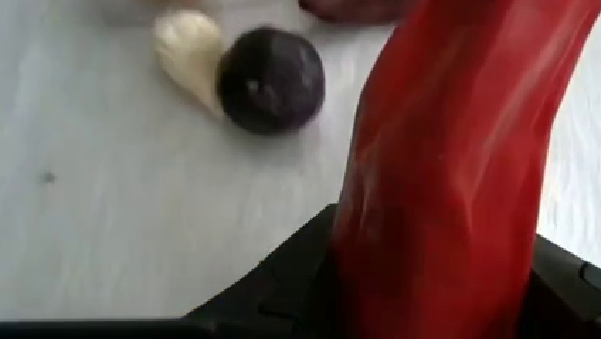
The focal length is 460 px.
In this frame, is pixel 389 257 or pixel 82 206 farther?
pixel 82 206

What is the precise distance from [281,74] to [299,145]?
0.059 meters

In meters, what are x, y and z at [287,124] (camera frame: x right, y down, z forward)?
(-0.007, -0.026, 0.269)

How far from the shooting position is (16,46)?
12.62 inches

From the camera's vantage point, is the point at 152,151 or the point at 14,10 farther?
the point at 14,10

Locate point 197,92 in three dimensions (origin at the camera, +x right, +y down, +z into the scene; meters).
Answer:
(-0.063, -0.048, 0.297)

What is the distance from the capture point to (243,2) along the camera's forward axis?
1.103ft

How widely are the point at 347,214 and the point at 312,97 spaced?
0.631 feet

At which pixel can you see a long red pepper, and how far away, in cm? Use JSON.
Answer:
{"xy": [451, 159], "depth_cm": 6.3}

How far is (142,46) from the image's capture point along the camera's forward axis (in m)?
0.322

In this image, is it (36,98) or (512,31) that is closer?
(512,31)

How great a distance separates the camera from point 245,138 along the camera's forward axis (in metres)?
0.302

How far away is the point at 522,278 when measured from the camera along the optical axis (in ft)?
0.226

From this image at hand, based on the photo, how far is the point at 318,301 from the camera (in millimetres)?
70

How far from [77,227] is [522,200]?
0.270 meters

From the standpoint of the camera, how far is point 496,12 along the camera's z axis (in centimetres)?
5.9

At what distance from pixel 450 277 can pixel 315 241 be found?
0.027 m

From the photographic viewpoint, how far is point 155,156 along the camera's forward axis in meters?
0.297
